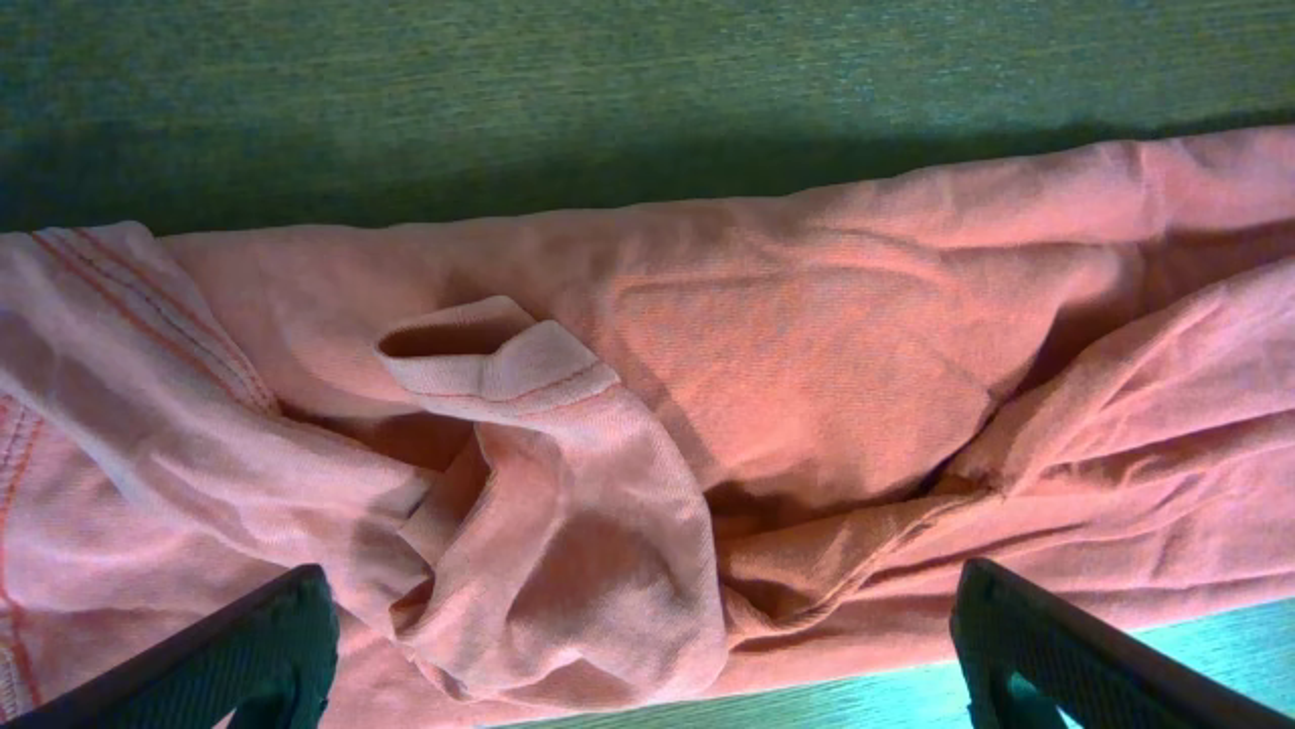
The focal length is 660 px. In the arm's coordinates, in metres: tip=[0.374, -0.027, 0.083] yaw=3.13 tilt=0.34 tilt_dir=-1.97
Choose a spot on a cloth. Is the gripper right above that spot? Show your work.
Cloth: pixel (640, 438)
Going straight down, the gripper lands at: (612, 480)
Error right in the image ≈ 0.005 m
Error up in the image ≈ 0.011 m
Image right, in the arm's axes = (cos(yaw), sin(yaw)) = (cos(3.13), sin(3.13)) = (-1.000, 0.012)
Image up, in the arm's axes = (-sin(yaw), cos(yaw)) = (-0.012, -1.000)
Move = error right × image right + error up × image up = 0.005 × (-1.000, 0.012) + 0.011 × (-0.012, -1.000) = (-0.005, -0.011) m
New position = tip + move = (0.374, -0.027) + (-0.005, -0.011) = (0.369, -0.038) m
Distance to move = √((-0.005)² + (-0.011)²) = 0.012 m
Lined up (within 0.02 m)? 0.012 < 0.02, so yes
